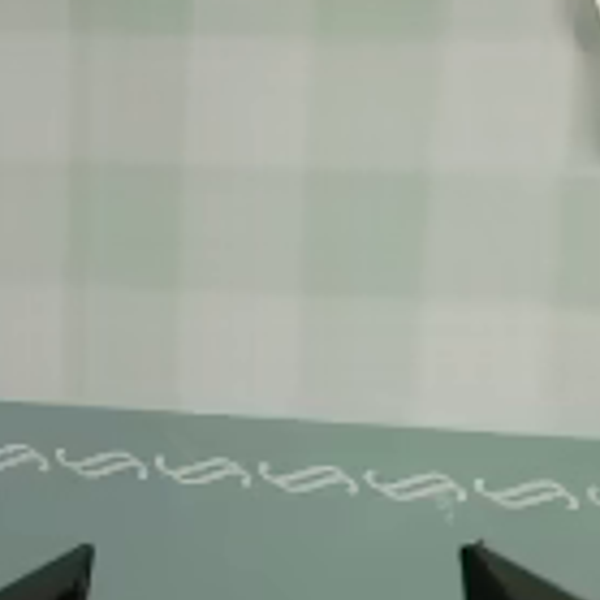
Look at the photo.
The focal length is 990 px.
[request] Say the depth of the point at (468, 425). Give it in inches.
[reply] Approximately 12.7 in
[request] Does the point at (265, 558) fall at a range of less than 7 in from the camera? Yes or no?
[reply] No
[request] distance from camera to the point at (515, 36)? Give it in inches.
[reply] Approximately 12.5 in
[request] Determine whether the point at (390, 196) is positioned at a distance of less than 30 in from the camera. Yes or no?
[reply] Yes
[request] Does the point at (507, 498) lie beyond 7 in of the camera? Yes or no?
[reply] Yes
